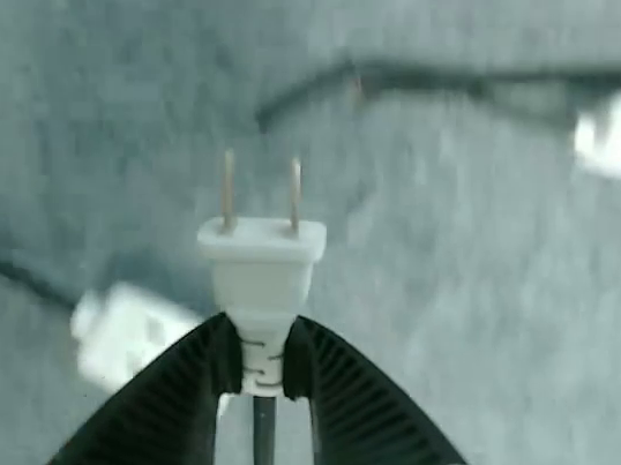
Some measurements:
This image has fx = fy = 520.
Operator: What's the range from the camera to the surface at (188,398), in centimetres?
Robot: 9.8
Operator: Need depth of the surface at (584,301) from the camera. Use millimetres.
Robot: 212
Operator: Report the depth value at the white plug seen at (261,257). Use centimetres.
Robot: 10.6
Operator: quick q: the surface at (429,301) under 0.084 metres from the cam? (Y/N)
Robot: N
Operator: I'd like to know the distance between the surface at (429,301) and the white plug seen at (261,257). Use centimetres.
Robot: 11.3
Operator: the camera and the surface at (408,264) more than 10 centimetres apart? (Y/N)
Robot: Y
